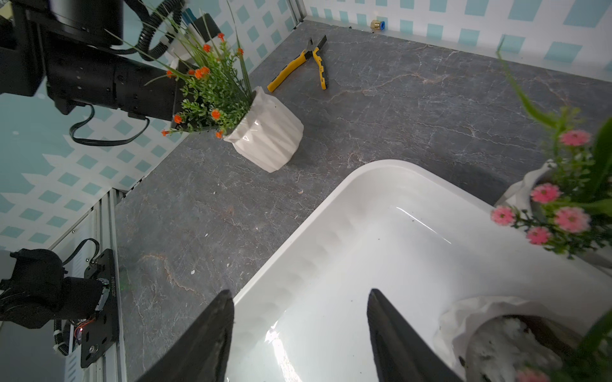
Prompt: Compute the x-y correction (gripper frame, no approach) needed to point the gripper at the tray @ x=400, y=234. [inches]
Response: right: 4.5, then down: 2.7

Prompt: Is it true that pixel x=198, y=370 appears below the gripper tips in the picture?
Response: yes

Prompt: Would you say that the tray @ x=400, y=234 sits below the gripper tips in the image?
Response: no

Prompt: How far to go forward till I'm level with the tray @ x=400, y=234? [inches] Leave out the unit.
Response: 5.4

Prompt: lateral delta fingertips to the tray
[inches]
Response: right: 4.5

